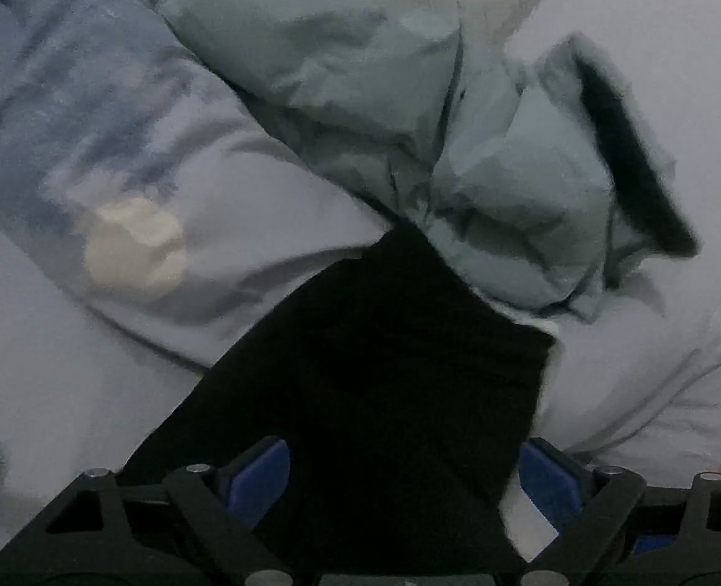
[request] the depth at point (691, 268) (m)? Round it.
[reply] The camera is 0.57 metres from point (691, 268).
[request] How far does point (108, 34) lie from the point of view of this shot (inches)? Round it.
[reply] Roughly 12 inches.
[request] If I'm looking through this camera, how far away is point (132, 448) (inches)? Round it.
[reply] It's 9 inches away.
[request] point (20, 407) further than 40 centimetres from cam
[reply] no
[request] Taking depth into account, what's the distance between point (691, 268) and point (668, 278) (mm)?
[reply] It's about 87 millimetres.
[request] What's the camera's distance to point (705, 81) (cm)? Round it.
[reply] Maybe 78 centimetres.
